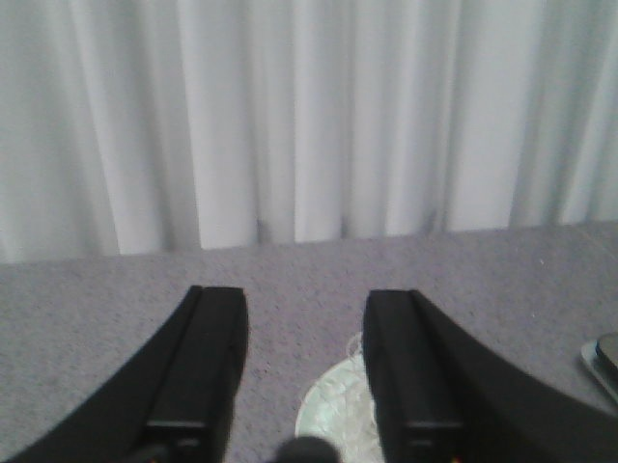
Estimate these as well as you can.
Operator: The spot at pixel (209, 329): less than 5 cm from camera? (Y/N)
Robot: N
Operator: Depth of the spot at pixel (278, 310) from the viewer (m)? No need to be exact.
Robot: 0.56 m
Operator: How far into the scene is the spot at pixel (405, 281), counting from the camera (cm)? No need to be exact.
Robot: 61 cm
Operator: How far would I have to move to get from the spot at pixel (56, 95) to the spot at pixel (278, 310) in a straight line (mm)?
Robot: 399 mm
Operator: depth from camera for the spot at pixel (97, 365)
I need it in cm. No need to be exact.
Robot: 49 cm
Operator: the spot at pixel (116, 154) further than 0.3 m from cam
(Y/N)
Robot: Y
